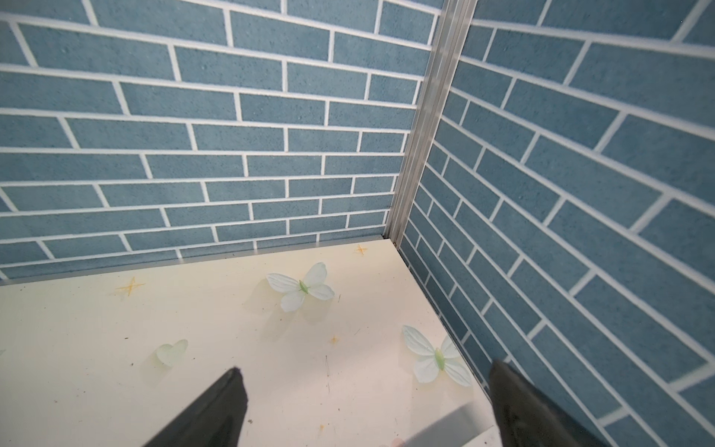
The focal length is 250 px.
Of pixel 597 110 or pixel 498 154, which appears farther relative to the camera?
pixel 498 154

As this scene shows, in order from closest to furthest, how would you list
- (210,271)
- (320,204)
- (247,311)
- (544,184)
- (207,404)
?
(207,404) → (544,184) → (247,311) → (210,271) → (320,204)

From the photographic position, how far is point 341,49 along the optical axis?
350mm

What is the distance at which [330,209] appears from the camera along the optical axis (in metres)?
0.508

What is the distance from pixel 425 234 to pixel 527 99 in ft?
0.880

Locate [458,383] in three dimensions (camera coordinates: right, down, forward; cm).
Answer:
(13.8, 20.1, 35.6)

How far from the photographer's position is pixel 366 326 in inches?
15.61

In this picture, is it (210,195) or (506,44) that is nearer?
(506,44)

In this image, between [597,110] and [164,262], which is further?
[164,262]

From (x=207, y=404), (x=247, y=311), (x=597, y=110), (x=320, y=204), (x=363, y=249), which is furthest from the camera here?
(x=363, y=249)

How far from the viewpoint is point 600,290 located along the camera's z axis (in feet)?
0.809

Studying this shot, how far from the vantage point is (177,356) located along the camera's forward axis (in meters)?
0.320

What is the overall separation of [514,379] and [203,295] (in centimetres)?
43.0

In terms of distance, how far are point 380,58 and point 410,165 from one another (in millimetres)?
175

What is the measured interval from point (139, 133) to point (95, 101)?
45 mm

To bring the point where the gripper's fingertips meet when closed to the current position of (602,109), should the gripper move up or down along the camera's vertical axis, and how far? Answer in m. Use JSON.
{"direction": "up", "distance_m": 0.155}

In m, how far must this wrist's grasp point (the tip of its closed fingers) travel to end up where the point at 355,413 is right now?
0.264

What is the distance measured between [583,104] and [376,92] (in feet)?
0.874

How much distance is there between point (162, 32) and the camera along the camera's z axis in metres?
0.278

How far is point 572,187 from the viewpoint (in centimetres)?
26.1

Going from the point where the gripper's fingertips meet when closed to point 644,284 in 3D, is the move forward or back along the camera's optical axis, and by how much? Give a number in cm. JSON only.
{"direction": "forward", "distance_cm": 12.2}

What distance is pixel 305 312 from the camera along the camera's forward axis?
0.397 metres

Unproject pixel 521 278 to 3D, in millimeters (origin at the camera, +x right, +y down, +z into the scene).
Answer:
(207, 57, 324)

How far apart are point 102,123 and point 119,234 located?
0.162 m

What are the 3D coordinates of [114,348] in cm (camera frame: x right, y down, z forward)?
(-31.1, 13.8, 31.5)

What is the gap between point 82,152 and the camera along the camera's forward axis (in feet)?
1.031

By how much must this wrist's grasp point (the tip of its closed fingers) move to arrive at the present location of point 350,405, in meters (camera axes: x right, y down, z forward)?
(-0.014, 0.151, 0.217)
